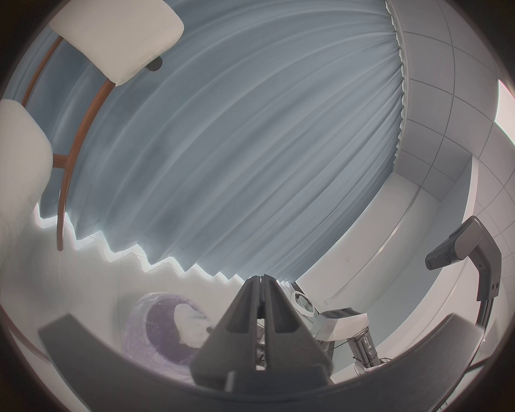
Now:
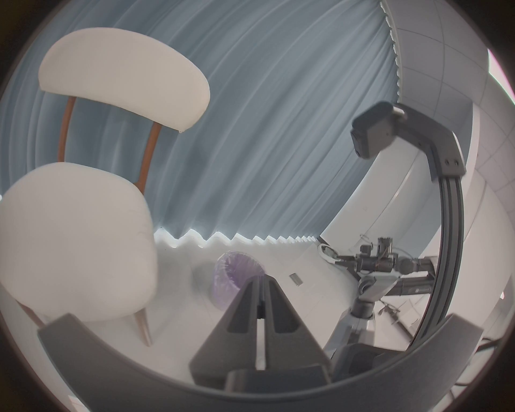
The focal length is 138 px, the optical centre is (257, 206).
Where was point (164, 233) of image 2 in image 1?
[100, 239]
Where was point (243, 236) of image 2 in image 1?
[203, 269]
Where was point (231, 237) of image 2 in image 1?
[186, 268]
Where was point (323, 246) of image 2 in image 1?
[296, 294]
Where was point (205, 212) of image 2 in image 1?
[157, 228]
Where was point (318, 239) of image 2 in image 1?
[292, 285]
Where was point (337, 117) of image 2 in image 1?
[339, 153]
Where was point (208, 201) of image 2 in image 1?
[163, 216]
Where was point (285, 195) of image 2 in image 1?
[263, 231]
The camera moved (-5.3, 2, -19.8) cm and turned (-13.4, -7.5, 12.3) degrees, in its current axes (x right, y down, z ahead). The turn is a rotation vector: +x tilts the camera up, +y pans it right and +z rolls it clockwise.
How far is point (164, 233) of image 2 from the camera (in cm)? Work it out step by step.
Same point in image 1: (100, 239)
Lens distortion: too large to triangulate
Estimated depth ≈ 76.7 cm
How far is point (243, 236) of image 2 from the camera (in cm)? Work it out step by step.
Same point in image 1: (203, 269)
Lens distortion: too large to triangulate
Estimated depth ≈ 127.1 cm
